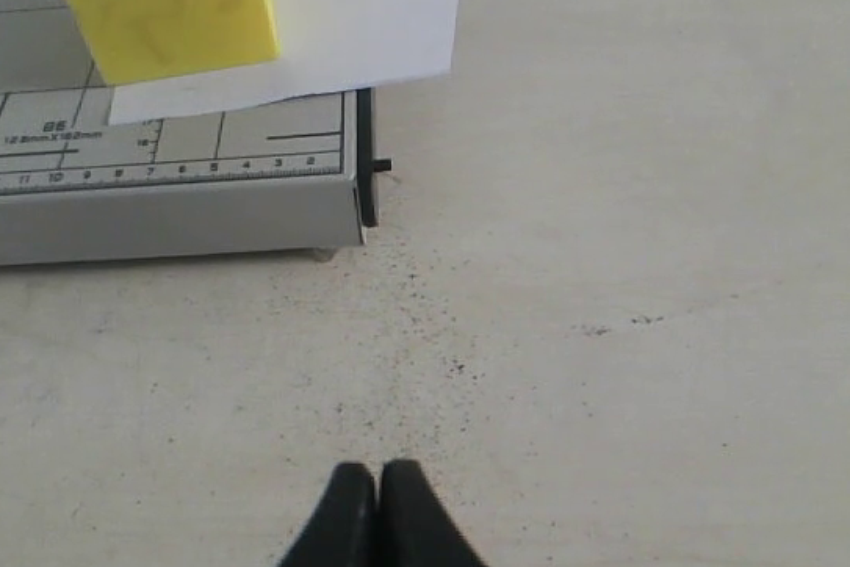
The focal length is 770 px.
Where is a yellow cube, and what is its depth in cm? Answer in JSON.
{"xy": [152, 22], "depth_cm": 24.9}
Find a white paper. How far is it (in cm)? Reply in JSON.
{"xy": [357, 25], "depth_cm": 27.7}
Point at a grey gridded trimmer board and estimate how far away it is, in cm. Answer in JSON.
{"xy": [5, 169], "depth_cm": 24.6}
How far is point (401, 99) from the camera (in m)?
0.31
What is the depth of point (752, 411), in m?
0.22
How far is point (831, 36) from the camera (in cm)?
30.5
